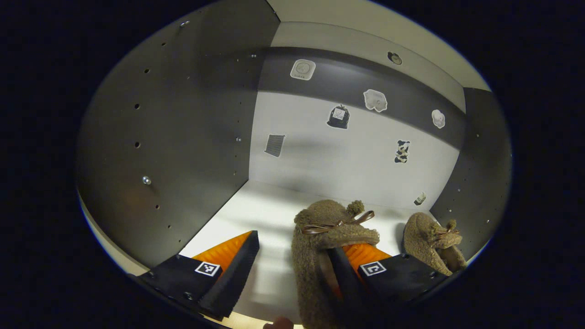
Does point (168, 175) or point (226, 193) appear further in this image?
point (226, 193)

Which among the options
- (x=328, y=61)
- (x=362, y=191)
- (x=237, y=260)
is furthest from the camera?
(x=362, y=191)

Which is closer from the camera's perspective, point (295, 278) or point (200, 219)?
point (295, 278)

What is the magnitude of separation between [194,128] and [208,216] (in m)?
0.131

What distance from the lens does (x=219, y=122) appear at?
6.32 inches

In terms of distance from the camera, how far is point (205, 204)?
161 mm

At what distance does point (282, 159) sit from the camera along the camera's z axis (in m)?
0.307

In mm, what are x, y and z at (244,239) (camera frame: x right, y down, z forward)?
(-45, 79, 119)

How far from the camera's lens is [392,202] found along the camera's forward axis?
319mm

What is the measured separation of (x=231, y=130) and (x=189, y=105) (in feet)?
0.317

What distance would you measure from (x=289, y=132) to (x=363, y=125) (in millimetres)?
149

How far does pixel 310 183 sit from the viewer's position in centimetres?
32.4

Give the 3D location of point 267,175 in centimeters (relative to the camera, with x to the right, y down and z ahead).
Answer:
(-5.4, 2.1, 32.2)

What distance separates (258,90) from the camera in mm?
244

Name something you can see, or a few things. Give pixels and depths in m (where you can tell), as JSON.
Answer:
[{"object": "back panel", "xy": [347, 155], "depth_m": 0.283}, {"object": "white shelf", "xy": [256, 214]}]

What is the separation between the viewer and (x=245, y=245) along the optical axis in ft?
0.352

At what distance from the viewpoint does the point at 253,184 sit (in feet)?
0.979

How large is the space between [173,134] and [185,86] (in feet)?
0.163
